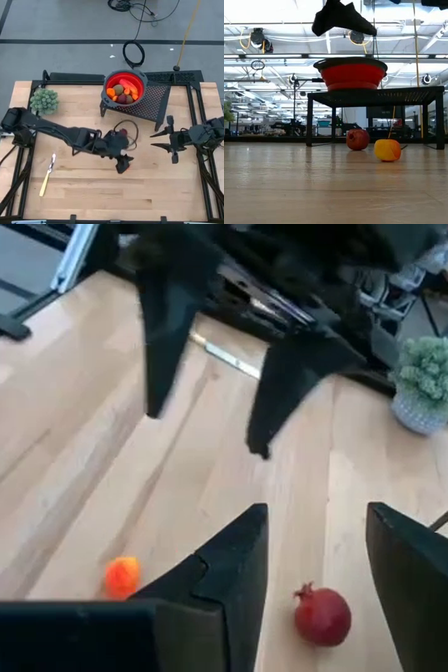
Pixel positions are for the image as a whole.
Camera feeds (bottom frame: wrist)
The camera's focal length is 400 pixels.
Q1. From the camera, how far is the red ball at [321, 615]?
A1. The depth is 33.2 cm.

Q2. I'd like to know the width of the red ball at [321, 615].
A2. Just about 4.8 cm.

